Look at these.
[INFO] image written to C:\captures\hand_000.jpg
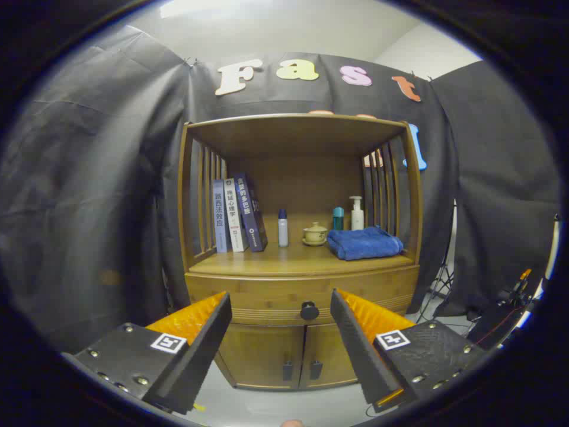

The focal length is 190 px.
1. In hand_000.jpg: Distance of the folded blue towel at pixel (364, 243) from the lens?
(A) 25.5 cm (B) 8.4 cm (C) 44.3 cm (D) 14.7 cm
C
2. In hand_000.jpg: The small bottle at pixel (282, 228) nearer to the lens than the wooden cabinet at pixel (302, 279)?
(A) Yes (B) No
B
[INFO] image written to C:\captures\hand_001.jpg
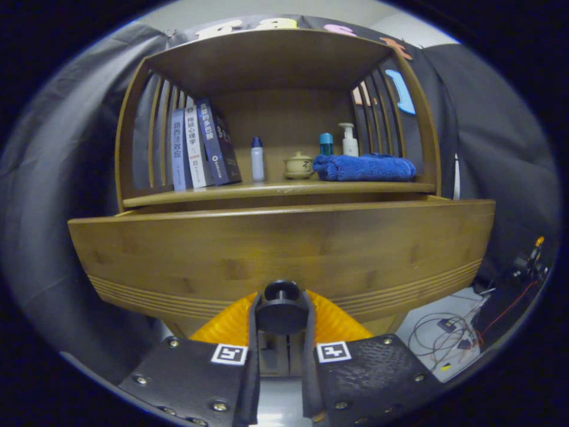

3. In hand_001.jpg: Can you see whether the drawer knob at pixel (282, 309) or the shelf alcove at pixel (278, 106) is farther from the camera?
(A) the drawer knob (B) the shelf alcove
B
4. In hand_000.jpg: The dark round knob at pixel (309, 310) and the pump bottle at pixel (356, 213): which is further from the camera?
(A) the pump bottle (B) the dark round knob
A
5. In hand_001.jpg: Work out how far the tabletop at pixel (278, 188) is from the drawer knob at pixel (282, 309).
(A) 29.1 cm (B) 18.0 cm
B
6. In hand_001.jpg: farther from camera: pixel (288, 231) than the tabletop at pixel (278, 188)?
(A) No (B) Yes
A
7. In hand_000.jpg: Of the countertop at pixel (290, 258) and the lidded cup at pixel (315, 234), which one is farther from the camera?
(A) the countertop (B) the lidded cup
B
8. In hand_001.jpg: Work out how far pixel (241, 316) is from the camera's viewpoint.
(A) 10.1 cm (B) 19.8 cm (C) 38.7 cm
A
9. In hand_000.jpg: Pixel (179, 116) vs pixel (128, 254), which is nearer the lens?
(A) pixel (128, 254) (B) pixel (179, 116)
A
